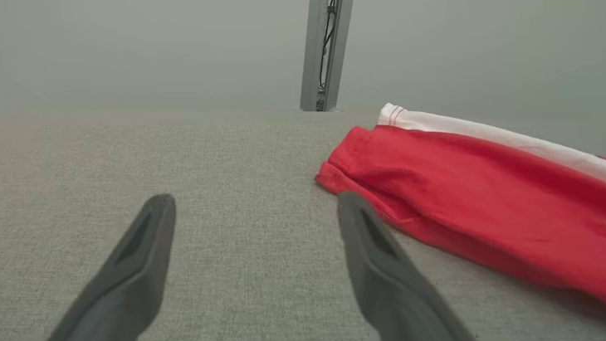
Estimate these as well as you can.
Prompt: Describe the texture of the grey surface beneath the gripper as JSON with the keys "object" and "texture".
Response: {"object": "grey surface", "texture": "fine woven look"}

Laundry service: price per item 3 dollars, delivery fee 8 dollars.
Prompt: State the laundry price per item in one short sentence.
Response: The laundry price is 3 dollars per item.

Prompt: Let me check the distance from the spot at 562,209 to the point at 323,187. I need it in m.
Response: roughly 0.156 metres

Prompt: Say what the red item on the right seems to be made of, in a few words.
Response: Soft fabric

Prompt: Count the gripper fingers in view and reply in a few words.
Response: Two gripper fingers

